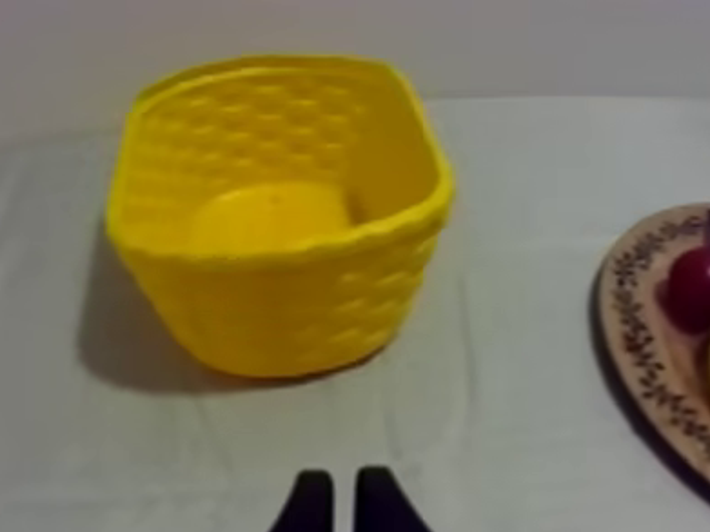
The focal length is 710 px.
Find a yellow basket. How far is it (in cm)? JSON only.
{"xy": [282, 189], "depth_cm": 55.2}
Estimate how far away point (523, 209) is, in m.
0.547
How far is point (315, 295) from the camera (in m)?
0.359
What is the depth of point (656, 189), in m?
0.570
